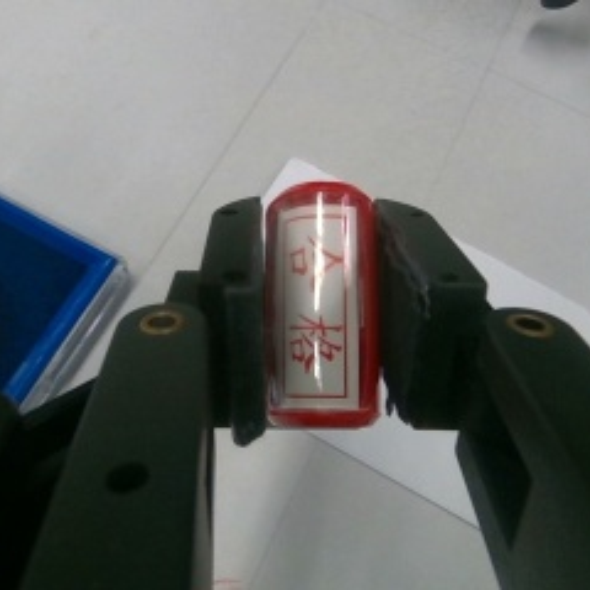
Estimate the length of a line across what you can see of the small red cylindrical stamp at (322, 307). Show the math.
Actual size: about 4.7 cm
Edges: (322, 183), (322, 426)
Apparent size = 426 - 183 = 243 px
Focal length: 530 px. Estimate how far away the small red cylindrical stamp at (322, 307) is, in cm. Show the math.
Depth = focal length * actual size / apparent size = 530 * 4.7 / 243 = 10.3 cm
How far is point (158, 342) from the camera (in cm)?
7.5
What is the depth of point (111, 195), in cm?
22.7
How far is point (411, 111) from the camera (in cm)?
25.4
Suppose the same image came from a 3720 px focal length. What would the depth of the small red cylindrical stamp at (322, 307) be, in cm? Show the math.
Depth = focal length * actual size / apparent size = 3720 * 4.7 / 243 = 72.0 cm
